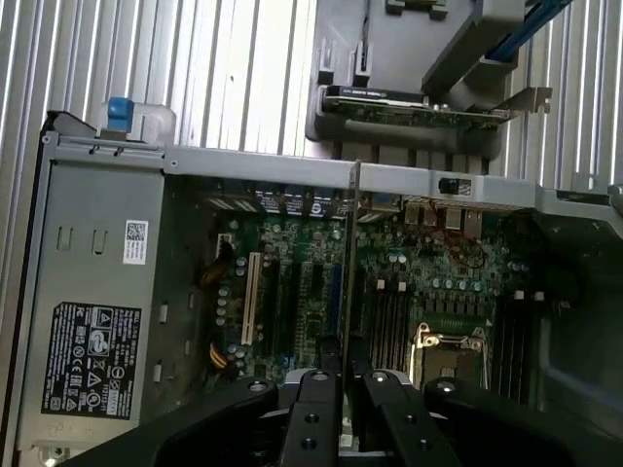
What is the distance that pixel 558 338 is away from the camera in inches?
14.09

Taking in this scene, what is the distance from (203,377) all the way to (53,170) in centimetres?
22.4

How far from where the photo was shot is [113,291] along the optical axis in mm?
220

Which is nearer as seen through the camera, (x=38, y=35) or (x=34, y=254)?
(x=34, y=254)

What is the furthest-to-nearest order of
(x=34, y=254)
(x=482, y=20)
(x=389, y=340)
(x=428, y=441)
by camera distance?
1. (x=389, y=340)
2. (x=482, y=20)
3. (x=34, y=254)
4. (x=428, y=441)

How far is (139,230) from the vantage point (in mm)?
223

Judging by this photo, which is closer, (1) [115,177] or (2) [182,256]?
(1) [115,177]

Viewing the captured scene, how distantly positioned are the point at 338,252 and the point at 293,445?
301 millimetres

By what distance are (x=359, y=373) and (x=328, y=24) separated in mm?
382

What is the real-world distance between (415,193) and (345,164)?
0.045 metres

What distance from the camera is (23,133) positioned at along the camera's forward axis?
377mm

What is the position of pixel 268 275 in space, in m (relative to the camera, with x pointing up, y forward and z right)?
(-0.036, 0.367, -0.041)

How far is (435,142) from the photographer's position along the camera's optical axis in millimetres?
399

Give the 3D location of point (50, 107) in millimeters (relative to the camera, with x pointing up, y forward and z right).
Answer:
(131, 381, -262)

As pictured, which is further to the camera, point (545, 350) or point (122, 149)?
point (545, 350)

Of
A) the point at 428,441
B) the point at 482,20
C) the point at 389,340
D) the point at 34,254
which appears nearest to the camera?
the point at 428,441

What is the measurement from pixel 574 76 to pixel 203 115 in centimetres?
40.2

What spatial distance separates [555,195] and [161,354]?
27.7 cm

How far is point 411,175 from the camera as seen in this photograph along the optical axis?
22.7 centimetres

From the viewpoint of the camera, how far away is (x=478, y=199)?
0.229 metres

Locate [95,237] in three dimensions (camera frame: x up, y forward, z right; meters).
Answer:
(0.000, 0.221, -0.125)

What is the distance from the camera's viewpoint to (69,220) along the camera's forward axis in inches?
8.69

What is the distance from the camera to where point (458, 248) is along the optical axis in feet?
1.236
